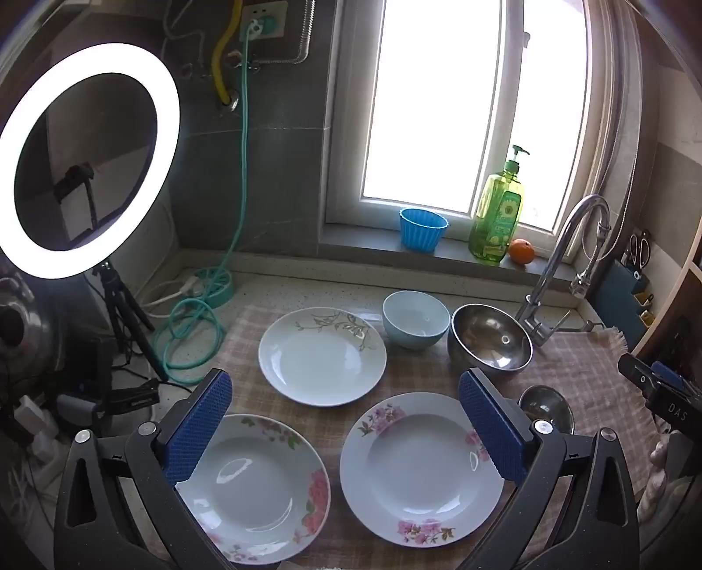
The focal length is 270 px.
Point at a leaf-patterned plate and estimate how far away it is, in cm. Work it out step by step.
Location: (323, 355)
Edges: (259, 357), (386, 357)
Size in pixels = 386 - 259 = 127 px
Actual size ~ 17.9 cm
Distance from the camera = focal length * actual size / size in pixels = 270 * 17.9 / 127 = 38.1 cm
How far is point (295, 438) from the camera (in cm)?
26.2
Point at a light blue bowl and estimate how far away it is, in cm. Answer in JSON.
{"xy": [422, 228], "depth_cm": 53.1}
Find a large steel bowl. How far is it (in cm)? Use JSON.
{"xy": [486, 339], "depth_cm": 39.0}
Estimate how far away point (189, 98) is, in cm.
36.7
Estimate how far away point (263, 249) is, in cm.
57.9
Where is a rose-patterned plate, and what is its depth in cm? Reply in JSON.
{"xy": [420, 479], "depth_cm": 25.0}
